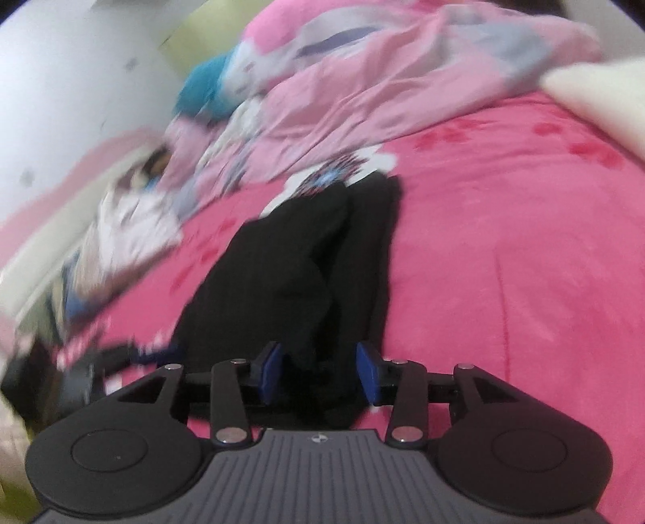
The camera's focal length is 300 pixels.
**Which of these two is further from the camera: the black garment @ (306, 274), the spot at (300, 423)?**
The black garment @ (306, 274).

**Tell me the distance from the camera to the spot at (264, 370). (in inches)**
3.8 inches.

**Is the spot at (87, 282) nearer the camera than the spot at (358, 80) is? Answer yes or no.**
No.

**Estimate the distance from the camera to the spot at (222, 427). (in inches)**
2.4 inches.

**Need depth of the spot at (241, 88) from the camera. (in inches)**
31.8 inches.

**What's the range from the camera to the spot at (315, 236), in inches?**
10.8 inches.

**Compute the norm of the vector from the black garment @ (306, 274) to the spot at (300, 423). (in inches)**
4.7 inches.

